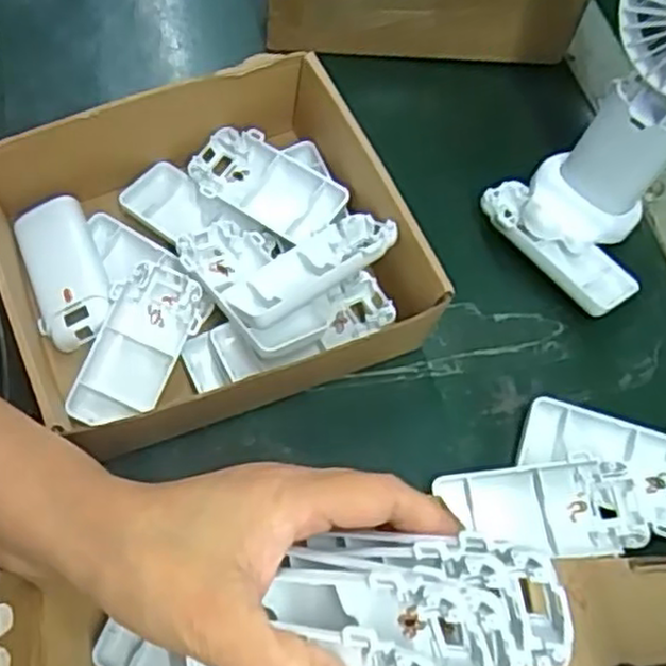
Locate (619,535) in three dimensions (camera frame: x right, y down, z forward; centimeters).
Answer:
(13.3, 9.6, 41.1)

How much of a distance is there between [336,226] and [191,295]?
0.090 metres

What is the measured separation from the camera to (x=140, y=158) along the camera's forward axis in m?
0.461

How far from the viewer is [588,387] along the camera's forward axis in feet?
1.512

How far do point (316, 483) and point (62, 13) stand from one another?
425 mm

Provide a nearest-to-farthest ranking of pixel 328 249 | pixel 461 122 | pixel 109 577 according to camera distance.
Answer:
pixel 109 577
pixel 328 249
pixel 461 122

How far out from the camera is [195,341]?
0.428 m

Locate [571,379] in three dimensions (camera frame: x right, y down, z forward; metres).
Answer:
(0.127, 0.024, 0.461)

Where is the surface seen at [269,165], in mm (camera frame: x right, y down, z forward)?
(-41, -104, 465)

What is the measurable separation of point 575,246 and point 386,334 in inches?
6.32

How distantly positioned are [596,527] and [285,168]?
0.253 metres

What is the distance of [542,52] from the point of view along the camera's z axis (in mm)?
540

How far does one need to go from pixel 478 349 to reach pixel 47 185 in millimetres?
272

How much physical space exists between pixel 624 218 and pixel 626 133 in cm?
6.0

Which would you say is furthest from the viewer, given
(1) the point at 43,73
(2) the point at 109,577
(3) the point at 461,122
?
(3) the point at 461,122

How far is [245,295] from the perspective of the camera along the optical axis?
0.414 meters

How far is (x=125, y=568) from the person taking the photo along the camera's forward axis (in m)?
0.261

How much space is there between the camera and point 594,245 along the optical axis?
485 mm

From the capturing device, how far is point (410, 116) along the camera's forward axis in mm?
565

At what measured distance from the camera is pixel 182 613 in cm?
25.5

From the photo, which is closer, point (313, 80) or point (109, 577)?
point (109, 577)

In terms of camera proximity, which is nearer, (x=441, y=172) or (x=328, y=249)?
(x=328, y=249)
